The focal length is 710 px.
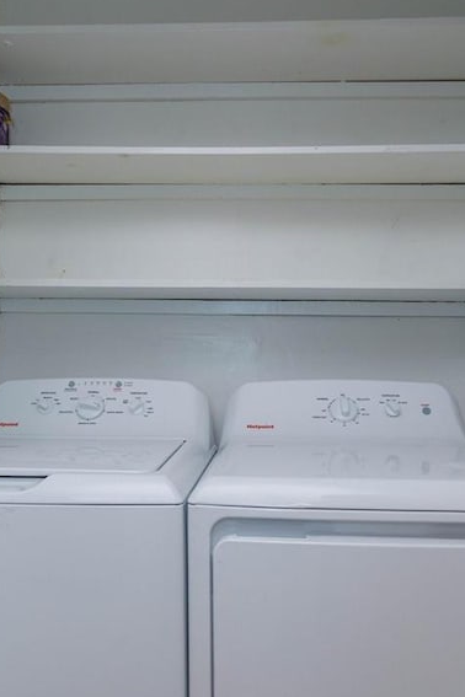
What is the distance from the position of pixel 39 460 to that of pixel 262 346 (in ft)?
2.91

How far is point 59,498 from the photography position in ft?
4.12

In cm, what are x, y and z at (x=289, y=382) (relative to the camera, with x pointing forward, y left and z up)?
(194, -16, -10)

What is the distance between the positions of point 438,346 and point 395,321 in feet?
0.49

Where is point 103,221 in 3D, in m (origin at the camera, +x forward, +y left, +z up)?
(2.20, 0.39, 0.37)

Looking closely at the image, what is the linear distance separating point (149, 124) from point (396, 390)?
1070 millimetres

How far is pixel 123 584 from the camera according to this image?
4.02ft

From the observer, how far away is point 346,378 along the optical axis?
2145 mm

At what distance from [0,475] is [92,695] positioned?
0.44 m

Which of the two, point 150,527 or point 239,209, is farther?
point 239,209

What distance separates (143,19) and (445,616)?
189 centimetres

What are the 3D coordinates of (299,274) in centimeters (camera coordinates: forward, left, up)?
(216, -20, 22)

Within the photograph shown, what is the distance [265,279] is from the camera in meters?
2.09

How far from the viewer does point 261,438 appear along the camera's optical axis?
189cm

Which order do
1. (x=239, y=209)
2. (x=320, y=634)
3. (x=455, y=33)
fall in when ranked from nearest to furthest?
1. (x=320, y=634)
2. (x=455, y=33)
3. (x=239, y=209)

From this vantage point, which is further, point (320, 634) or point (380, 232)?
point (380, 232)

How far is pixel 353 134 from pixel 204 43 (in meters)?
0.52

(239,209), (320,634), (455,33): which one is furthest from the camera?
(239,209)

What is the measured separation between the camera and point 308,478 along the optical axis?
129cm

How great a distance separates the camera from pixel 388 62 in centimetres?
203

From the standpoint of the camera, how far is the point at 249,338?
2.16 m

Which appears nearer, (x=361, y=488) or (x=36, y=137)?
(x=361, y=488)

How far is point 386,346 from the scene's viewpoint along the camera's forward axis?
214 centimetres
